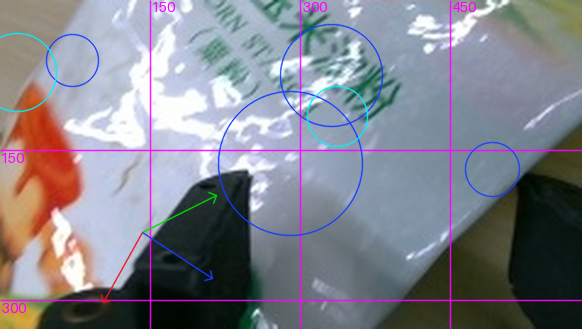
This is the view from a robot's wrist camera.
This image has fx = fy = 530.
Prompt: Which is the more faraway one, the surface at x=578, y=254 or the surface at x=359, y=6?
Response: The surface at x=359, y=6

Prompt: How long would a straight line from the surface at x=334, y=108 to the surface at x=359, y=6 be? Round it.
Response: 1 inch

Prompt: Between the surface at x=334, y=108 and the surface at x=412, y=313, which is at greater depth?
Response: The surface at x=412, y=313

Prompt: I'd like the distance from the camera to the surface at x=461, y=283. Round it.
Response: 5 inches

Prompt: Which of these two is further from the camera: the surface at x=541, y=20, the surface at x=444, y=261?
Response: The surface at x=444, y=261

